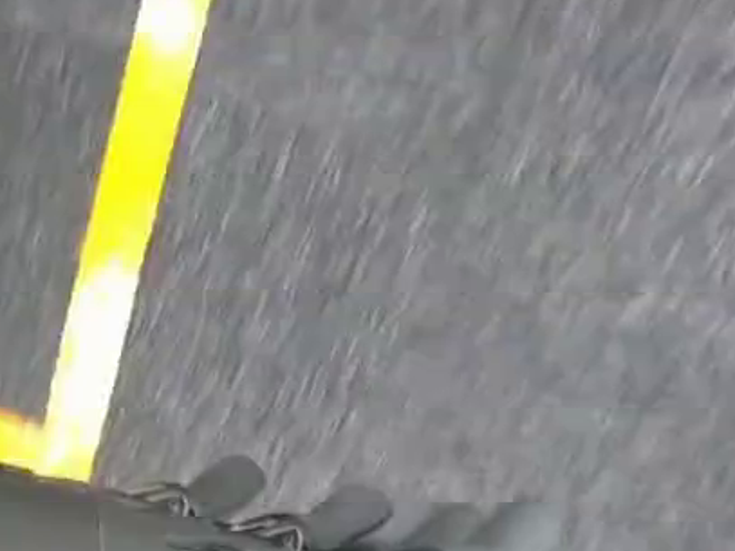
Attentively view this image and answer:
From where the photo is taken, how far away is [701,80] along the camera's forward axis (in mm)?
560

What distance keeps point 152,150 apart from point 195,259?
105mm

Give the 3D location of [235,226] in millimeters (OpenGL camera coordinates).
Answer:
(-100, 36, -589)

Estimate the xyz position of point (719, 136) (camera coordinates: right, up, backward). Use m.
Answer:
(0.243, 0.095, -0.561)

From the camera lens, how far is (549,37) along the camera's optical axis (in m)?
0.57

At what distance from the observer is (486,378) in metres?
0.58

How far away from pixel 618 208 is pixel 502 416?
17.0 centimetres

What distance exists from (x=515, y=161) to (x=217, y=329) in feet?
0.83

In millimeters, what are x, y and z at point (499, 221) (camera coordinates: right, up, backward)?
(94, 38, -575)

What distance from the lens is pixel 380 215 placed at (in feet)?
1.90

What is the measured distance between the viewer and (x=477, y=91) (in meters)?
0.57

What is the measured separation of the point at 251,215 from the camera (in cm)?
58.7

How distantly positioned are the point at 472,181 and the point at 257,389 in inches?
8.78

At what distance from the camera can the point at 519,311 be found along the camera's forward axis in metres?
0.58

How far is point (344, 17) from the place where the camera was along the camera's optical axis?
0.57m

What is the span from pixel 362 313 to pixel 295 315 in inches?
1.99

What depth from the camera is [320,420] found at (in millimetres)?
592

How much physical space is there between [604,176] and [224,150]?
0.28m
